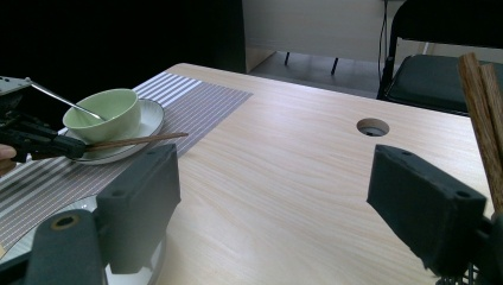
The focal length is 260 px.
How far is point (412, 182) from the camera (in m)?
0.076
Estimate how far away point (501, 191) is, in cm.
13.7
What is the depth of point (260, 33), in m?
1.797
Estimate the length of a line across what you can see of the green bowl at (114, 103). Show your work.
Real size ≈ 12.3 cm
Edges: (63, 121), (140, 110)
Size in the image = √((140 - 63)² + (121 - 110)²) = 78 px
